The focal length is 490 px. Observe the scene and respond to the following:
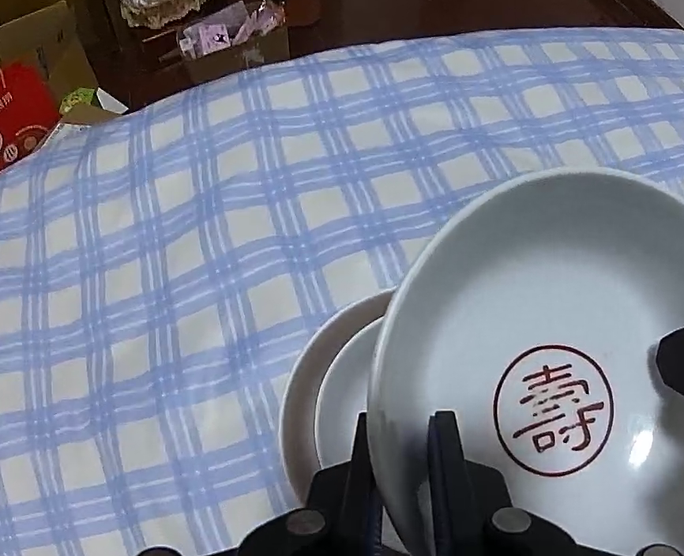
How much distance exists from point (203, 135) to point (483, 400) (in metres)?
0.302

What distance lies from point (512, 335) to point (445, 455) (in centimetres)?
5.2

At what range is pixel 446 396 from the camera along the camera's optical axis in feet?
0.428

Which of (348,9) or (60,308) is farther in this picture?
(348,9)

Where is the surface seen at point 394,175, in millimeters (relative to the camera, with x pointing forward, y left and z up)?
(332, -35, 71)

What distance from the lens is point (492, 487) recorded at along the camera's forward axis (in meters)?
0.086

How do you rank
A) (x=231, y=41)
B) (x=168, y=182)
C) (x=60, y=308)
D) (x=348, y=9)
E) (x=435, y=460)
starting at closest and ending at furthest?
(x=435, y=460) < (x=60, y=308) < (x=168, y=182) < (x=231, y=41) < (x=348, y=9)

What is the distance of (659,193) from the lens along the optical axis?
0.348ft

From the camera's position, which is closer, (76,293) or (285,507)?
(285,507)

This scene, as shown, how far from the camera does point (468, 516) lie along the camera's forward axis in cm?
7.7

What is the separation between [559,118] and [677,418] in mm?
302

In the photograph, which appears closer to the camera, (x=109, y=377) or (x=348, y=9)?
(x=109, y=377)

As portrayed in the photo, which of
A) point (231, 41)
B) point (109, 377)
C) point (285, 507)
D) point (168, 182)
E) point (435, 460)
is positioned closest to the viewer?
point (435, 460)

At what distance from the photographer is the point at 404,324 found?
4.37 inches

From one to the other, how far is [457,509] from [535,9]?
5.190 ft

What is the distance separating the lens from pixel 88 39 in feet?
3.469

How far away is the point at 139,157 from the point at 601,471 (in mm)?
365

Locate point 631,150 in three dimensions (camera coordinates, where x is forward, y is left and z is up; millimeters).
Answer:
(339, -233, 109)

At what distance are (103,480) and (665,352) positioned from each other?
285 millimetres

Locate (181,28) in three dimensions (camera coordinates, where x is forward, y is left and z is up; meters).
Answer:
(0.995, 0.392, 0.583)

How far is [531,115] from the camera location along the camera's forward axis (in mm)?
359

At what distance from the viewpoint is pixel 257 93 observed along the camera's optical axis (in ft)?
1.210

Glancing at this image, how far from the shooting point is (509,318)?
5.32 inches
